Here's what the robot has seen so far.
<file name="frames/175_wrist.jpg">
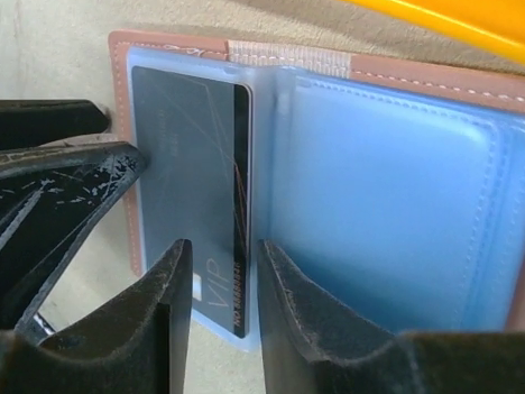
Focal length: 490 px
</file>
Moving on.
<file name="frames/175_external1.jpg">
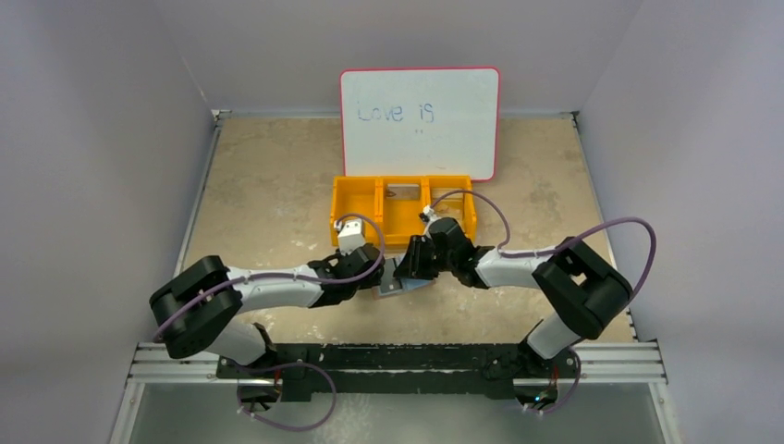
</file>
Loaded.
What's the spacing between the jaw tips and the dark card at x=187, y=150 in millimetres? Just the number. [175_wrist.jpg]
34
